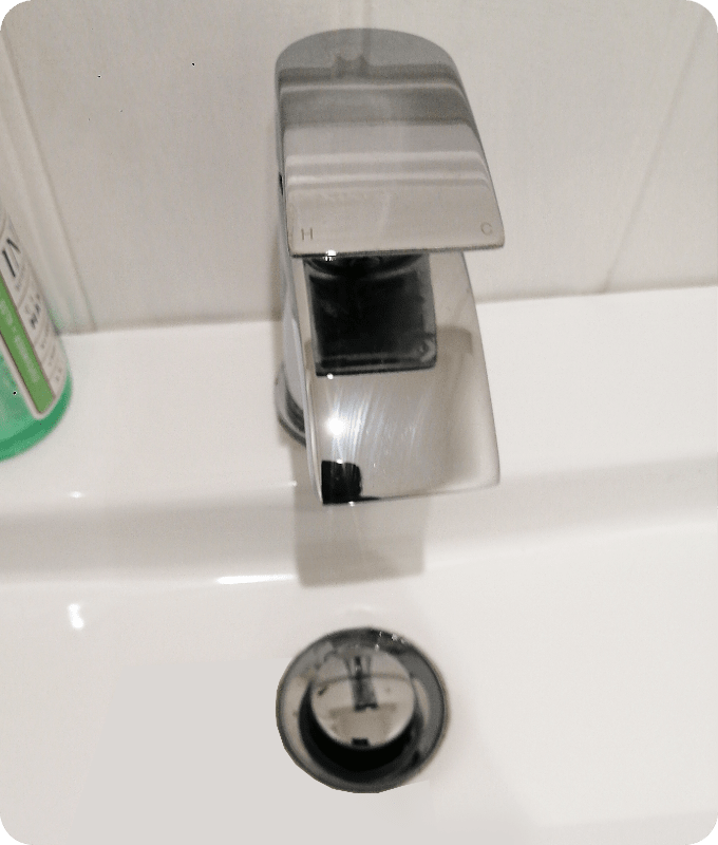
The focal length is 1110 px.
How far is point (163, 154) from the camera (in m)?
0.40
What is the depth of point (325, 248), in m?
0.31
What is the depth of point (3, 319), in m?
0.39
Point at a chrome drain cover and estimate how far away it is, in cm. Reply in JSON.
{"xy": [361, 710], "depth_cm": 41.2}
